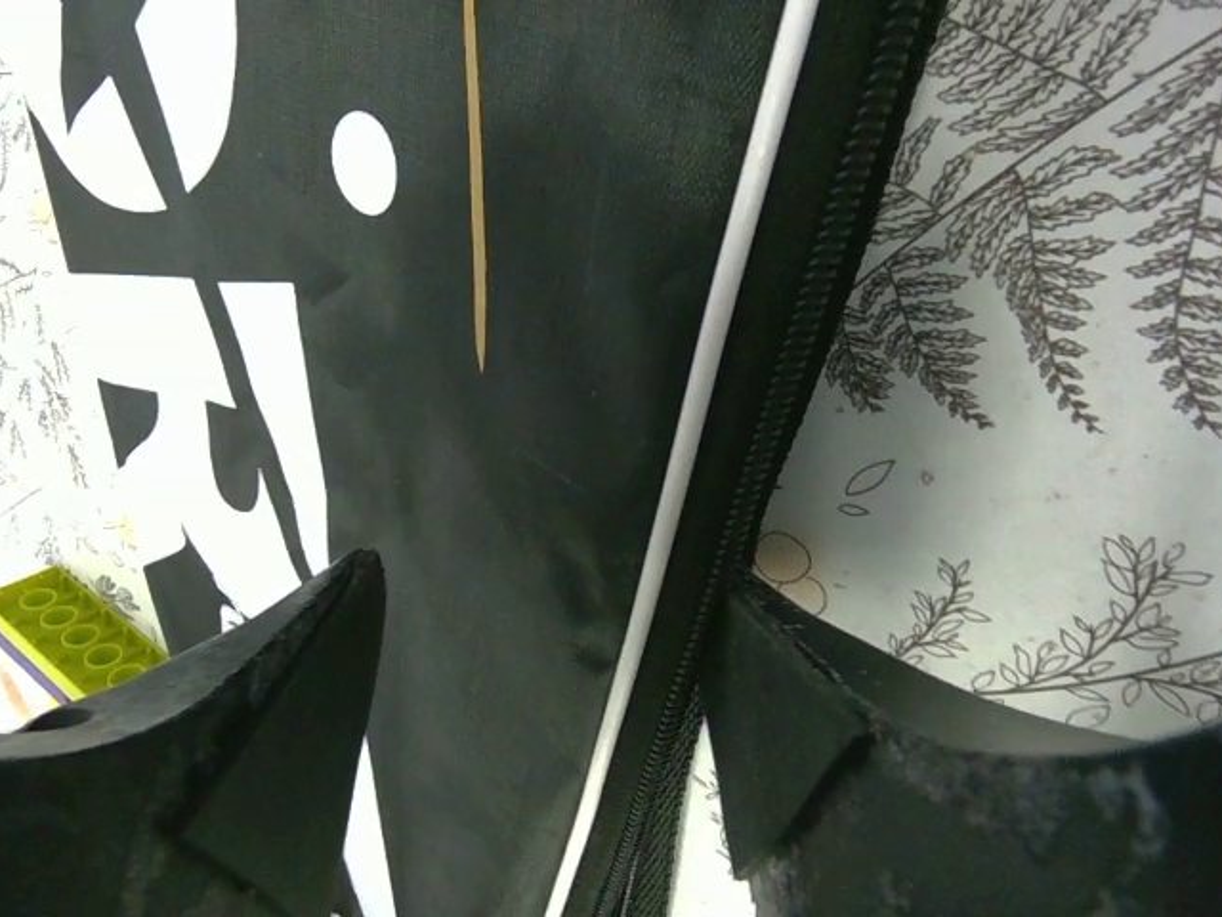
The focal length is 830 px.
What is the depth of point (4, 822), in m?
0.05
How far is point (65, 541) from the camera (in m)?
0.34
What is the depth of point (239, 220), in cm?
19.7
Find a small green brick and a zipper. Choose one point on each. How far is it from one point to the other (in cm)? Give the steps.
Small green brick: pixel (50, 616), depth ≈ 32.4 cm
Zipper: pixel (652, 860), depth ≈ 17.4 cm
Difference in the image plane ≈ 21.8 cm
Depth difference = 32.4 − 17.4 = 15.0 cm
Straight-line distance = √(difference in the image plane² + depth difference²) = √(21.8² + 15.0²) = 26.5 cm
